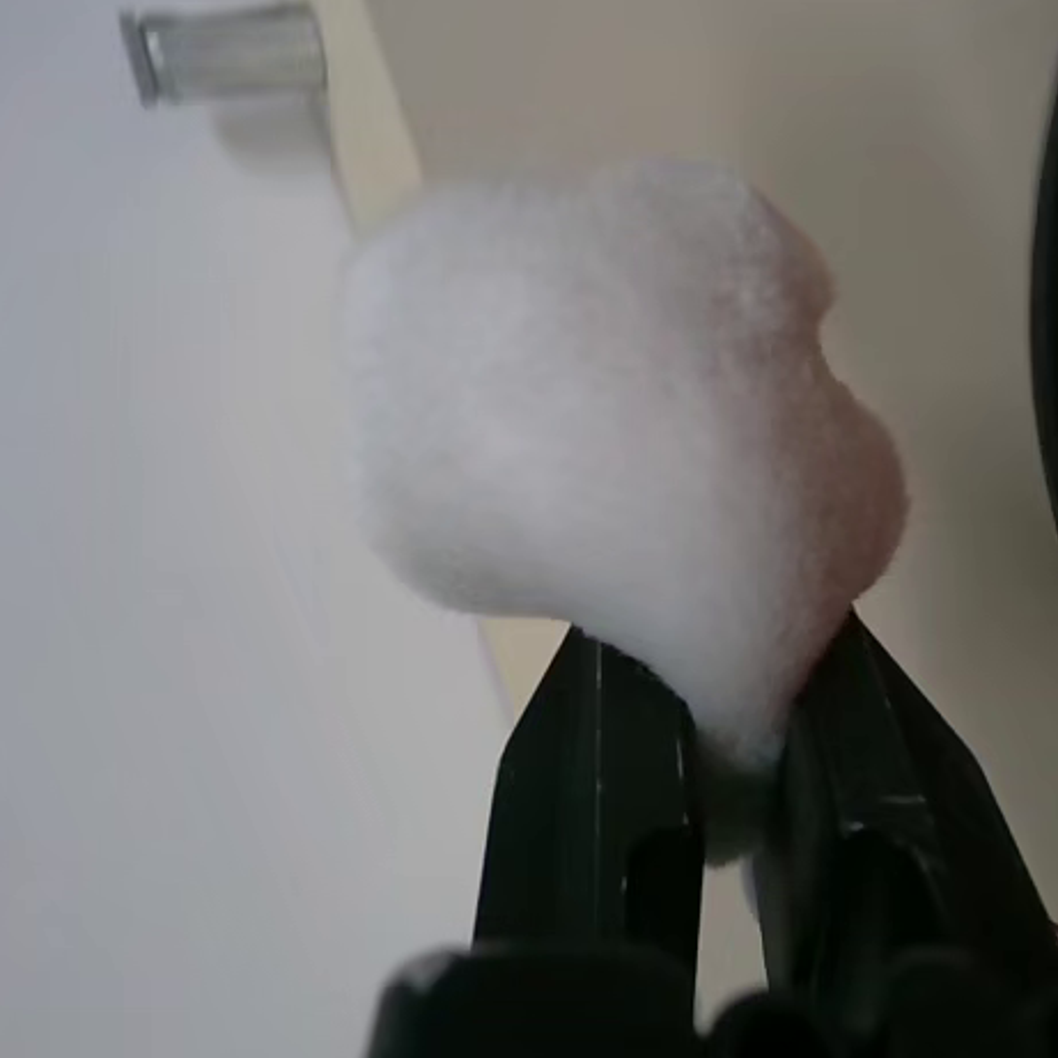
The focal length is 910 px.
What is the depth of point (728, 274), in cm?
6.7
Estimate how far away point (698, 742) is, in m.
0.065
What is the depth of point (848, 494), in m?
0.068
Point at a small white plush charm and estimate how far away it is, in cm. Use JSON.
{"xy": [616, 441], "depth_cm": 6.2}
